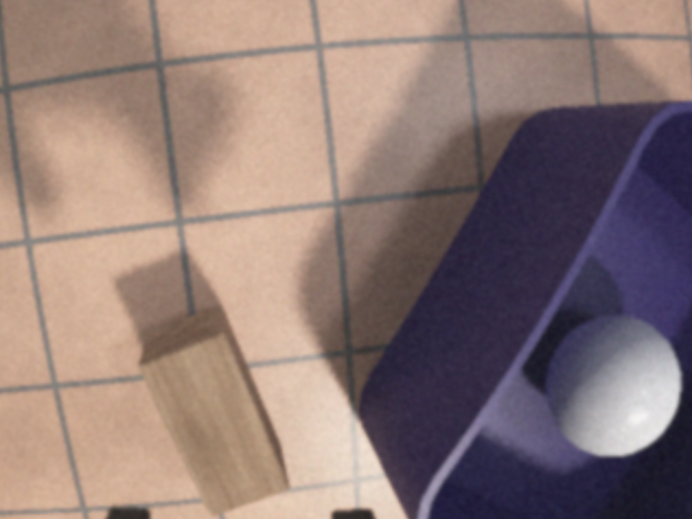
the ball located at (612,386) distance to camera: 220 millimeters.
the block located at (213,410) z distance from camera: 207 millimeters.
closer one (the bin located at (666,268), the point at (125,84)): The point at (125,84).
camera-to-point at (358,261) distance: 247 millimeters.
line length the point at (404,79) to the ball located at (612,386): 137 millimeters.
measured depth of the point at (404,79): 238 millimeters.
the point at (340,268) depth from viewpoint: 246 millimeters.
